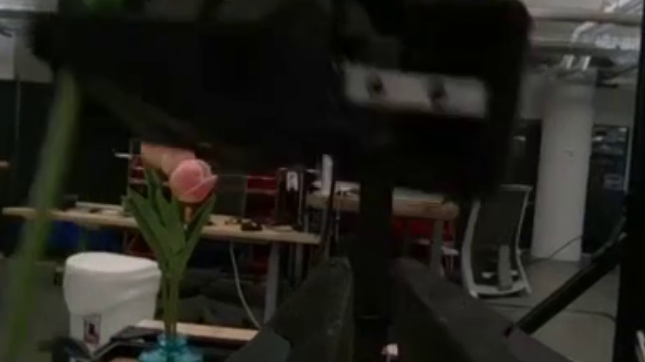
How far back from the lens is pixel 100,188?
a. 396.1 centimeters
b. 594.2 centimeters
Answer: a
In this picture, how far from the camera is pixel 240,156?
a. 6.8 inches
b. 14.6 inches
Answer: a
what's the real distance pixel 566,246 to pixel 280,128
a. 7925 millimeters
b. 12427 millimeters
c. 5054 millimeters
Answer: c
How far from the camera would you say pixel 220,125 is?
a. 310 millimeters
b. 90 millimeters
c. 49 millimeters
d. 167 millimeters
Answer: d
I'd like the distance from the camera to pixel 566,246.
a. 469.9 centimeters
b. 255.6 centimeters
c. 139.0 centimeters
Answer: a
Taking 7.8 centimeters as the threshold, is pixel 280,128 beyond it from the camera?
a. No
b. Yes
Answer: b
